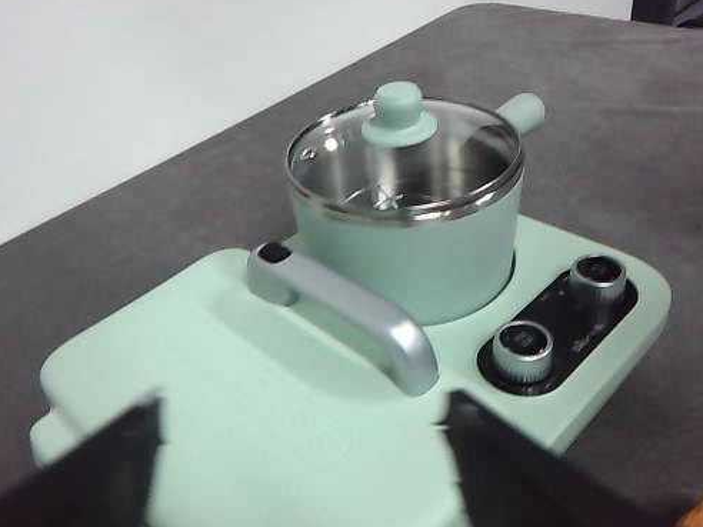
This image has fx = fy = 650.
**What's the distance between the gripper's fingertips and the mint-green cylindrical steamer pot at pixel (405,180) in centimeters? Reply in plain English.**
Approximately 33.9 centimeters.

**How far forward, along the gripper's axis, is the knob at pixel (523,342) from the tips of the jaws in centimeters? Reply in plain English.**
Something like 22.9 centimeters.

**How far should the hand move laterally to line up with the knob at pixel (523,342) in centimeters? Reply in plain English.**
Around 12.6 centimeters to the right.

